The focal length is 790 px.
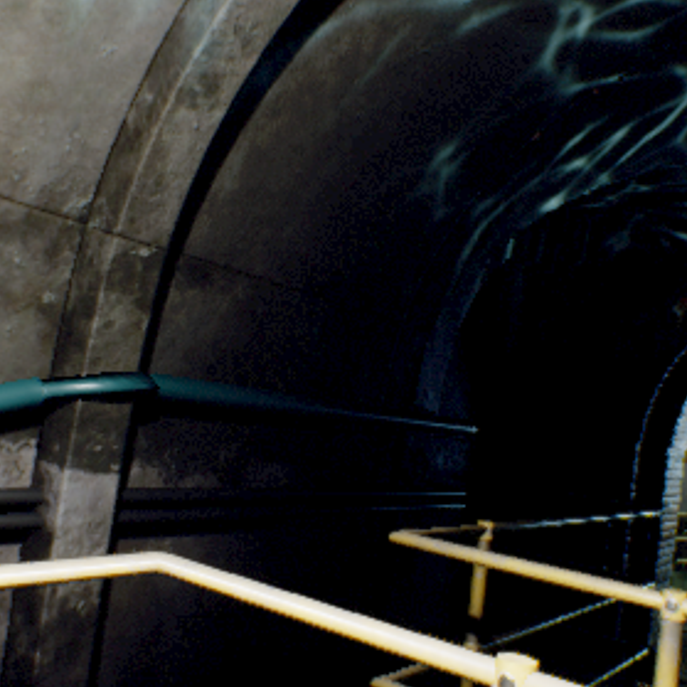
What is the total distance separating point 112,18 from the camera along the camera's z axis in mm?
2816

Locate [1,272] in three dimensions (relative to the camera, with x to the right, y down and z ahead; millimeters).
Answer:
(-1284, -263, 2876)

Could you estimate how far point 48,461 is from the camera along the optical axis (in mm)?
3038

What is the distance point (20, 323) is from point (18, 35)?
3.39ft

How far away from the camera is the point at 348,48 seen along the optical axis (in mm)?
3553

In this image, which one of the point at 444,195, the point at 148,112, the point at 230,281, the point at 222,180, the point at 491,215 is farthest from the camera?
the point at 491,215

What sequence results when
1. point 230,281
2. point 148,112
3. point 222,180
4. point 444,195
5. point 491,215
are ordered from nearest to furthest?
1. point 148,112
2. point 222,180
3. point 230,281
4. point 444,195
5. point 491,215

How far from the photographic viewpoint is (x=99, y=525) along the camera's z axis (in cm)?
311

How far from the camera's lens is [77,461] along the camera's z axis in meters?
3.00

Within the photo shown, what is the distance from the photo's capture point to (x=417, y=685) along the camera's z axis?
4871mm

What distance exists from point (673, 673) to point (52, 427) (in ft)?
7.55

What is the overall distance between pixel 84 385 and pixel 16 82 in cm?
110

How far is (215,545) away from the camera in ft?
13.1

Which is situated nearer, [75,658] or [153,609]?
[75,658]

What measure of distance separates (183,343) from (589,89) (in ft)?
9.00

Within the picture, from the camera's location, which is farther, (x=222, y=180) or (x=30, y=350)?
(x=222, y=180)

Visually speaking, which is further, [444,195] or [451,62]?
[444,195]

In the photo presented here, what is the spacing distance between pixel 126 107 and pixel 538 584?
23.4ft

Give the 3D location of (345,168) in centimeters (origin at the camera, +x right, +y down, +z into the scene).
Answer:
(0, -89, 408)

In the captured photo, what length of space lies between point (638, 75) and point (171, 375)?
314cm

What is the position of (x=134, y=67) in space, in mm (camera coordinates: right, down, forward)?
(-803, -1042, 2979)

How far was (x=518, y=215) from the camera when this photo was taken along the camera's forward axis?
5418 millimetres

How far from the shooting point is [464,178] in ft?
15.7
